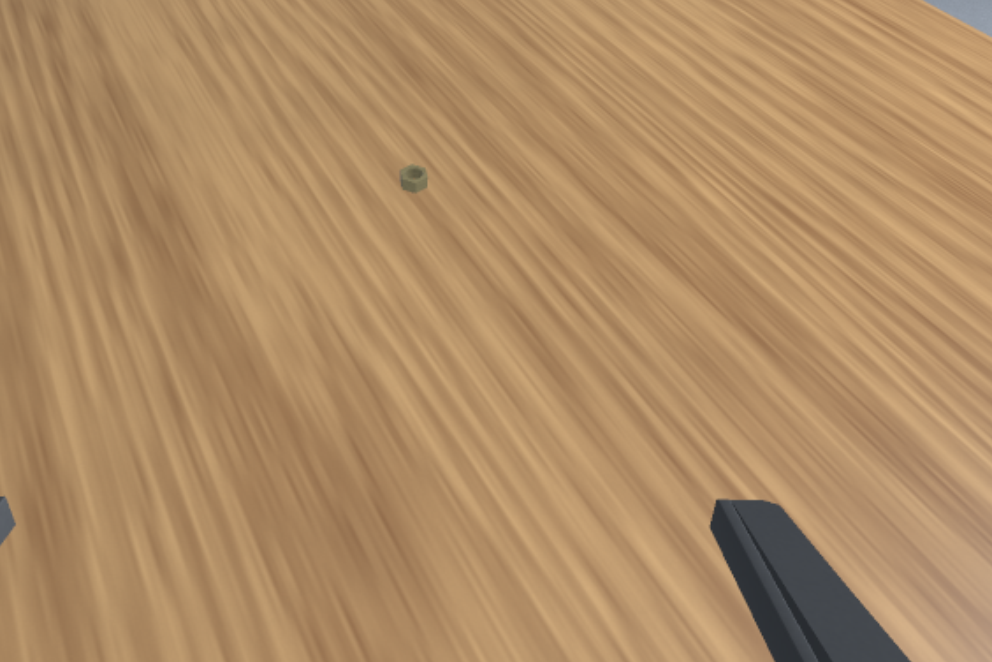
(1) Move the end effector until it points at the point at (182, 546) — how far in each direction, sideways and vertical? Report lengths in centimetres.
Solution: left 5.2, then down 5.9
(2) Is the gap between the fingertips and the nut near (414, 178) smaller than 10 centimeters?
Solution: no
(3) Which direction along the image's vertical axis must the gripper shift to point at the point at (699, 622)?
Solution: down
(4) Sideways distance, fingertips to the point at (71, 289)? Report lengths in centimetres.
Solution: left 10.6
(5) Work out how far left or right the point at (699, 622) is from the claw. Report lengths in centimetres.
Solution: right 7.5
